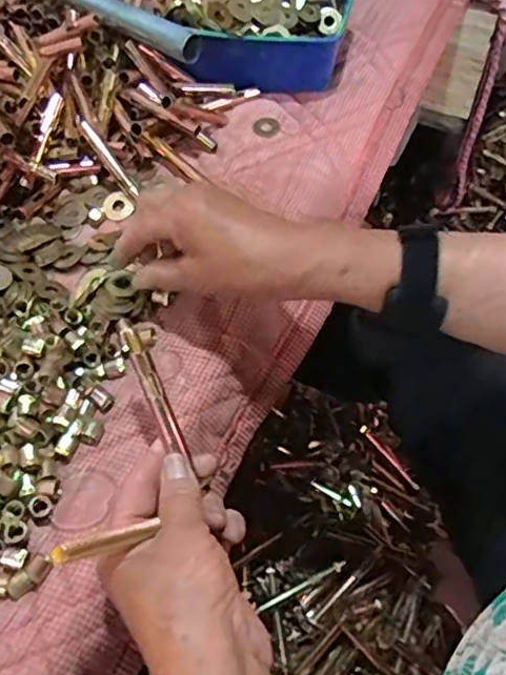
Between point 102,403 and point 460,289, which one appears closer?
point 460,289

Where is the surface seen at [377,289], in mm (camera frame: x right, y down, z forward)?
(74, -29, 366)

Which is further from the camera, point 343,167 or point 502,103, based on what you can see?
point 502,103

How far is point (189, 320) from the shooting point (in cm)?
44.8

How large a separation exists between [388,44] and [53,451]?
52.0cm

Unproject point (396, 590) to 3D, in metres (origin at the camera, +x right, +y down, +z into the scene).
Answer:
(0.148, 0.261, 0.646)

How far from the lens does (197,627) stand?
27.7 cm

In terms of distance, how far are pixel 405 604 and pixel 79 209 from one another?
1.652ft

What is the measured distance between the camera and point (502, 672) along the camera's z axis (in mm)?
344

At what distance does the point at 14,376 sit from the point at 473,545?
0.376 meters

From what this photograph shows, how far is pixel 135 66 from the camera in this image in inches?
21.64

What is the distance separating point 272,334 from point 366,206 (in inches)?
6.34

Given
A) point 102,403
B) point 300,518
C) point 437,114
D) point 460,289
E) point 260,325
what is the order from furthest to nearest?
point 437,114, point 300,518, point 260,325, point 102,403, point 460,289

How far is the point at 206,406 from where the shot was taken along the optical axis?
0.422 m

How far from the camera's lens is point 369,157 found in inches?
22.05

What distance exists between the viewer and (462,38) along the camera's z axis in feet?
2.413

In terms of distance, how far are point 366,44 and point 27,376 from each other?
0.474 metres

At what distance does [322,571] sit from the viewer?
626mm

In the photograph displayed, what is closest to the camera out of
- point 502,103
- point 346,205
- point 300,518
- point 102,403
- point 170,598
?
point 170,598

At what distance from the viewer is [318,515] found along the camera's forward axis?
66.3cm

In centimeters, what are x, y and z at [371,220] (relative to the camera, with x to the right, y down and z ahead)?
(22.2, -22.0, 114.8)

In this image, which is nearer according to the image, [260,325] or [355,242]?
[355,242]

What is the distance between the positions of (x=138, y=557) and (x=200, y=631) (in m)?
0.051
